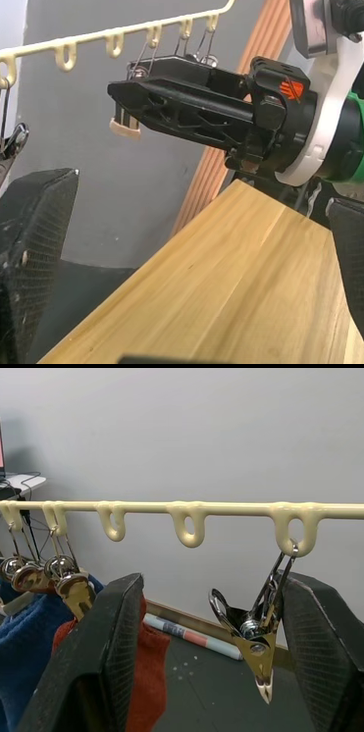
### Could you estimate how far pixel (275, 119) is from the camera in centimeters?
I'd say 18.3 cm.

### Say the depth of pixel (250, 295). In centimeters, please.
Somewhere near 45.8 cm.

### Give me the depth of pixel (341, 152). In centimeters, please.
19.4 cm, roughly.

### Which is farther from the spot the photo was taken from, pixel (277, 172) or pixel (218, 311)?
Pixel (218, 311) is farther.

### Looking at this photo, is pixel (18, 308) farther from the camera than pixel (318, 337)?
no

